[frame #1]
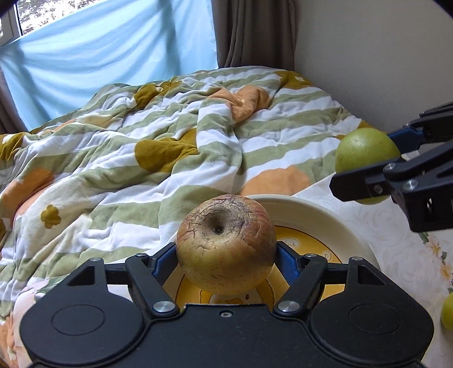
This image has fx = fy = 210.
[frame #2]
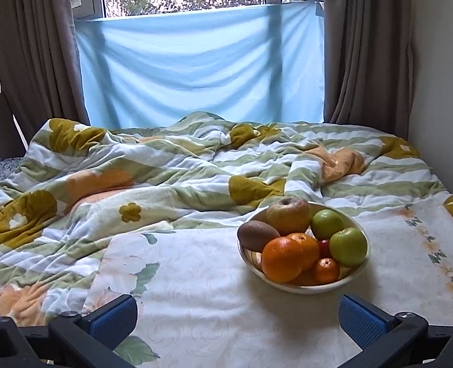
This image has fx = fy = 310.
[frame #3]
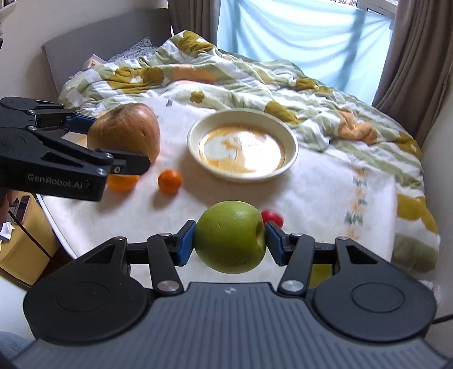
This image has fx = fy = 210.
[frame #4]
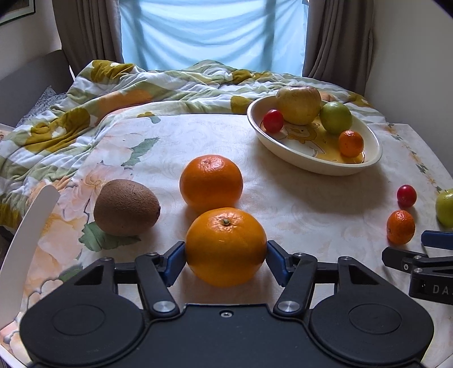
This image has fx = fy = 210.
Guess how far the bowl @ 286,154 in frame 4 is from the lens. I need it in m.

Roughly 0.214 meters.

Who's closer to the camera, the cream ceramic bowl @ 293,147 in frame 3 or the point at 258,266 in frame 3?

The point at 258,266 in frame 3.

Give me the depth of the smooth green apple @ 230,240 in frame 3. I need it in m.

Roughly 0.114 meters.

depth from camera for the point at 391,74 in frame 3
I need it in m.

Roughly 0.893 meters.

